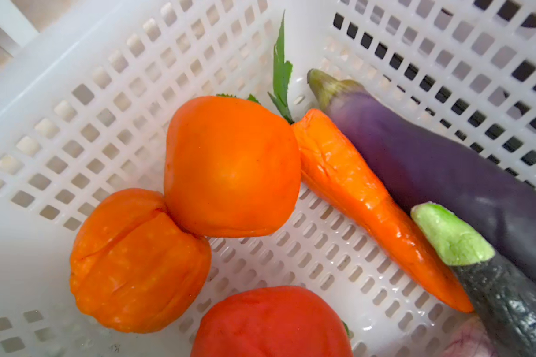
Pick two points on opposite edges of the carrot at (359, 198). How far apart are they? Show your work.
Physical size: about 13.5 cm
Edges: (293, 124), (458, 309)
Size in pixels = sqrt((458 - 293)^2 + (309 - 124)^2) = 248 px
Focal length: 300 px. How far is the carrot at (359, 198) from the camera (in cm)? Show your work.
Depth = focal length * physical size / size in pixels = 300 * 13.5 / 248 = 16.3 cm
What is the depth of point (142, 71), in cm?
14.4
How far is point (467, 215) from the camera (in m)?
0.14
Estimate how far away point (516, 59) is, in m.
0.13
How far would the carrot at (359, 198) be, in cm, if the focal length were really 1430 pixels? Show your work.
Depth = focal length * physical size / size in pixels = 1430 * 13.5 / 248 = 77.8 cm
